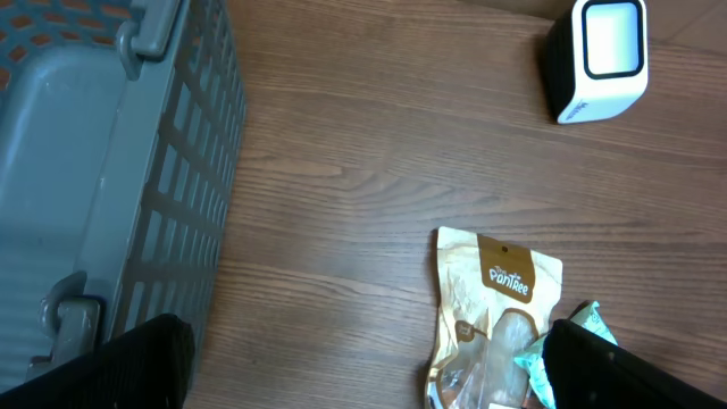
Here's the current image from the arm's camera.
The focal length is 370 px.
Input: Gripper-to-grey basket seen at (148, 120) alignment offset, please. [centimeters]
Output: left by 8.6 cm; up by 3.8 cm
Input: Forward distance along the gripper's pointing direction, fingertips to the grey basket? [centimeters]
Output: 7.6 cm
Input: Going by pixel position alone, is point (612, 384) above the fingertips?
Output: no
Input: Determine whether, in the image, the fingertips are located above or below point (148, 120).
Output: below
